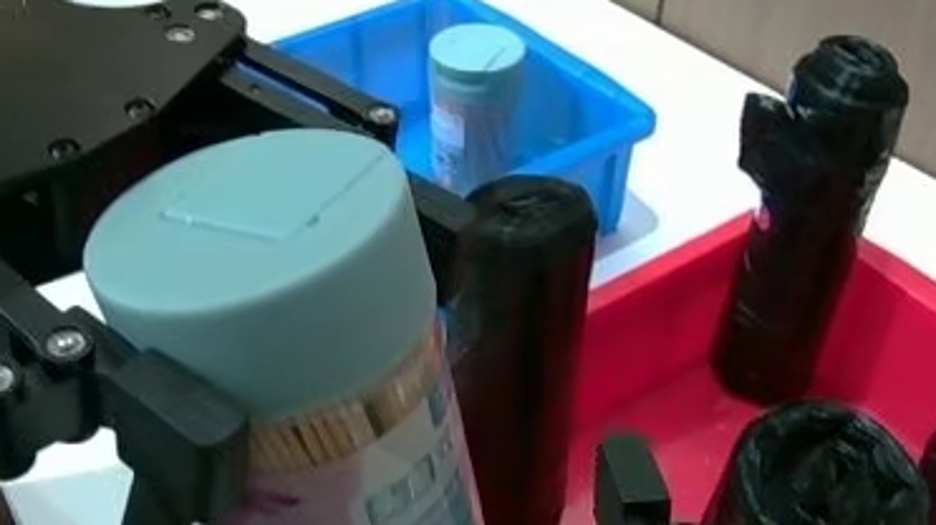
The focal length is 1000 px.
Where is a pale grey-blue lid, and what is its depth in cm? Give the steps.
Pixel: (261, 261)
Endpoints: (104, 317), (419, 236)
Apparent size = sqrt((419 - 104)**2 + (317 - 236)**2) = 325 px
Physical size ~ 4.4 cm
Depth = focal length * physical size / apparent size = 1000 * 4.4 / 325 = 13.5 cm
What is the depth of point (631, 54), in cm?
66.8
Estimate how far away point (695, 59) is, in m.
0.658
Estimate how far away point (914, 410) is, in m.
0.401
